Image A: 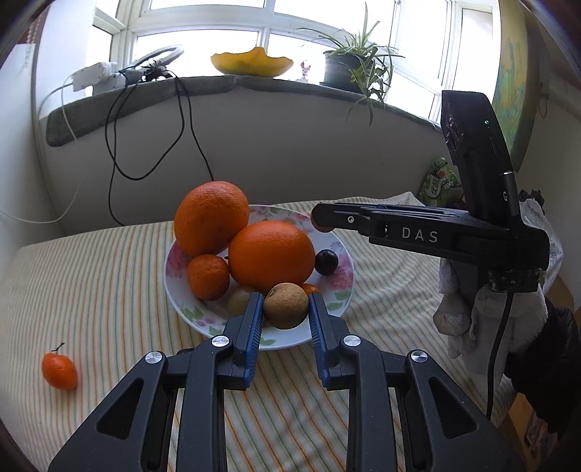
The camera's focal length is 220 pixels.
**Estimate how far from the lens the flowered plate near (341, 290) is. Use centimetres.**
19.1

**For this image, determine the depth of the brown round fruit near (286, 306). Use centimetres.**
10.7

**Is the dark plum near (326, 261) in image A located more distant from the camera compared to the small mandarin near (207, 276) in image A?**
yes

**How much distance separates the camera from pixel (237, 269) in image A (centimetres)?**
17.3

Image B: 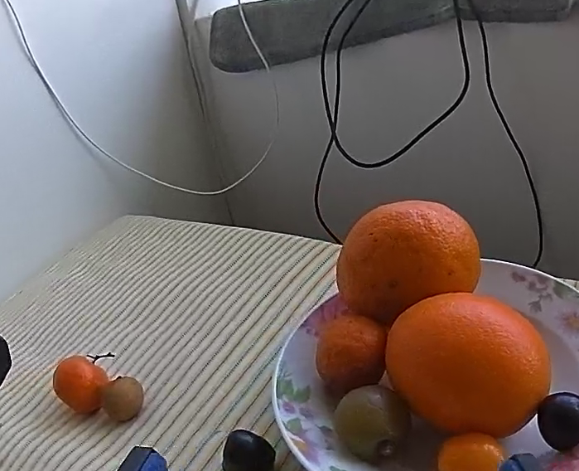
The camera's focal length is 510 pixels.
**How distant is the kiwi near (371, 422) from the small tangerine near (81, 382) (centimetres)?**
18.5

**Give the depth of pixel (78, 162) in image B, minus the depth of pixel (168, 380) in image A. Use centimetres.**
47.3

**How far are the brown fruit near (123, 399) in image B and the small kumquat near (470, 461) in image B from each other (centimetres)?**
19.9

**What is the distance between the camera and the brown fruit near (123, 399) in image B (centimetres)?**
27.9

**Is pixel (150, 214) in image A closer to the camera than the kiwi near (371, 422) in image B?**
no

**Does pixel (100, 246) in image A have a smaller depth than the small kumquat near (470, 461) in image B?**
no

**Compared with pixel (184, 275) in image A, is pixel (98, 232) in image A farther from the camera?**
yes

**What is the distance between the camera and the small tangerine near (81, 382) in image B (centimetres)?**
28.7

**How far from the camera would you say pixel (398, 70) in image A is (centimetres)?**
109.4

